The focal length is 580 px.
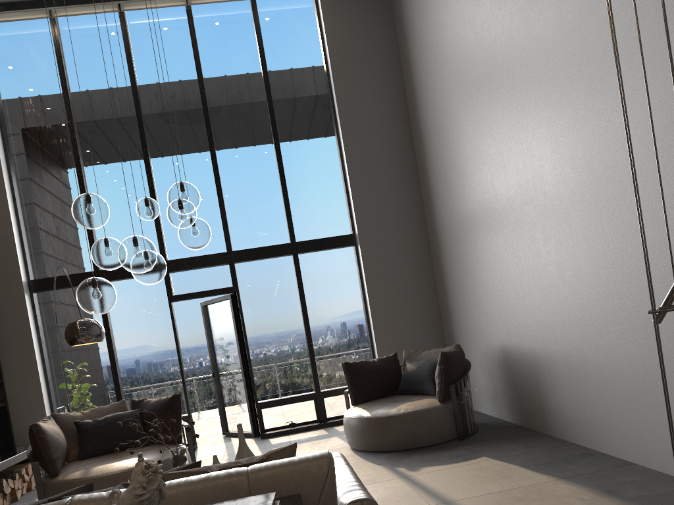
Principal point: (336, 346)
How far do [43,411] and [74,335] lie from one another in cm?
298

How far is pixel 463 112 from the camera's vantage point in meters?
5.97

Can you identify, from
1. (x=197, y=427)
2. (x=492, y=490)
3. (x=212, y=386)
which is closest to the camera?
(x=492, y=490)

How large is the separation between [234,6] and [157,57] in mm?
1252

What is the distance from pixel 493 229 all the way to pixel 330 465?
166 inches

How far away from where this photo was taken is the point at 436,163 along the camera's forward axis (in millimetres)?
7046

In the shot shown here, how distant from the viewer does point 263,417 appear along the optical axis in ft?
25.6

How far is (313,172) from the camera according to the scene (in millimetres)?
7877

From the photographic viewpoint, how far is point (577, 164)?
4142mm

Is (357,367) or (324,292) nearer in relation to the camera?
(357,367)

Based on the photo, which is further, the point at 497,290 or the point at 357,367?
the point at 357,367

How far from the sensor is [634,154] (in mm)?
3541

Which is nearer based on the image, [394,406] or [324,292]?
[394,406]

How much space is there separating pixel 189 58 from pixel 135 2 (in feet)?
2.99

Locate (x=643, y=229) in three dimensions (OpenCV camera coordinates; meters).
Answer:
(1.04, -0.39, 1.95)

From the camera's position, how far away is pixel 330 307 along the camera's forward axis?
7.92 meters

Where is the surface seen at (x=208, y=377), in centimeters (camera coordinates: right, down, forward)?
(-554, 137, 2492)

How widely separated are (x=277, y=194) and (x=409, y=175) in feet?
5.90

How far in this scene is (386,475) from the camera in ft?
15.8

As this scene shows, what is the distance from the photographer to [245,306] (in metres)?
7.78

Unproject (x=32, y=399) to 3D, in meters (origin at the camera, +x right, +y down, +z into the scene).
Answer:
(-3.80, 0.67, 7.19)

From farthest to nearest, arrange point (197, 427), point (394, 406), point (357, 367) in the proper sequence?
point (197, 427) → point (357, 367) → point (394, 406)

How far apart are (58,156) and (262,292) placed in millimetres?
3135
